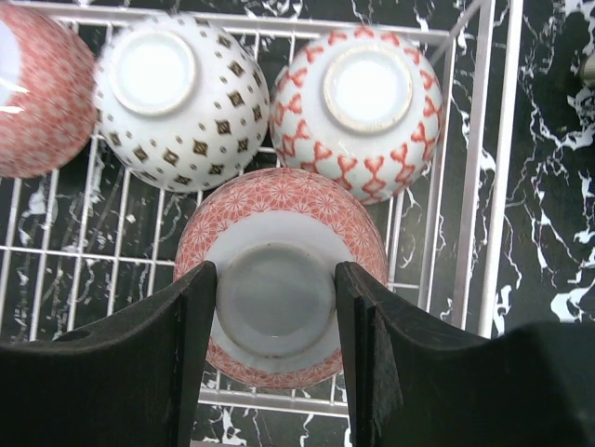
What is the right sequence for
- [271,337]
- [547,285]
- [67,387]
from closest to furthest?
[67,387] < [271,337] < [547,285]

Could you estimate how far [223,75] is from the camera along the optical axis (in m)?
0.210

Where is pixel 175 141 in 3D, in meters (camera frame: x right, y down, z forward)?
(-0.071, -0.049, 0.210)

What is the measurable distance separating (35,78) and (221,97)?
11.4 cm

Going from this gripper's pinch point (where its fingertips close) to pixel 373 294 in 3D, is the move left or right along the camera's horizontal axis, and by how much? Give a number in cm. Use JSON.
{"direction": "right", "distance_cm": 2.9}

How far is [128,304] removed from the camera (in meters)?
0.297

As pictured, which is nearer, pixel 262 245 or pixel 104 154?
pixel 262 245

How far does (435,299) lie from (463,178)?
0.328 feet

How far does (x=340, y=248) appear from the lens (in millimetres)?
152

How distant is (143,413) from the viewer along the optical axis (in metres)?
0.074

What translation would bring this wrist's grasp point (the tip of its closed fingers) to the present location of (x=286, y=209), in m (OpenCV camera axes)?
(0.003, -0.024, 0.009)

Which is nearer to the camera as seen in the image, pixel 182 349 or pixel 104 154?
pixel 182 349

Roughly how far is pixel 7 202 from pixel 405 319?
0.346 m

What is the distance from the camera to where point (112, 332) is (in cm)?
7.5

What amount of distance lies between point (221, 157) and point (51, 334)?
0.707 feet

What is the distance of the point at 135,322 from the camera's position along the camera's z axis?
0.268 feet

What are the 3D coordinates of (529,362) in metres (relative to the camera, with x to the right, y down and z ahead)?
(0.025, 0.015, 0.039)

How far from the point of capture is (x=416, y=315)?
88 mm

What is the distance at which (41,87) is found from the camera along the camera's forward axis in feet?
0.715

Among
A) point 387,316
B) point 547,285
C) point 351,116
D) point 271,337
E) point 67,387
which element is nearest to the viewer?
point 67,387

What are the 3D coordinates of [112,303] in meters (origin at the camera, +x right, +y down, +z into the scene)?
(-0.150, 0.061, 0.293)

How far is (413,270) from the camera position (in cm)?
29.4

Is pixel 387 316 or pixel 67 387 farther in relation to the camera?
pixel 387 316

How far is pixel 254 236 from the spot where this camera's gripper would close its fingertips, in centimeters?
1.7

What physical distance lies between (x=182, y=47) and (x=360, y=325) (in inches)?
6.93

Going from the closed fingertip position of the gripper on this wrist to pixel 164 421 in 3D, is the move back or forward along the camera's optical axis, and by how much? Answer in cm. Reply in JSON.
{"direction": "back", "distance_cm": 6.3}

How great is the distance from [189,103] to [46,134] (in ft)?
0.338
